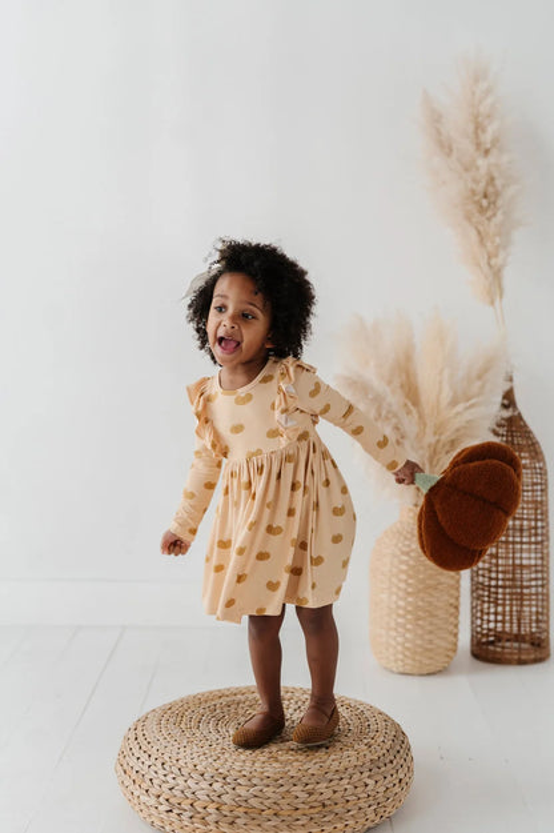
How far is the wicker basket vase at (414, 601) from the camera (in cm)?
222.5
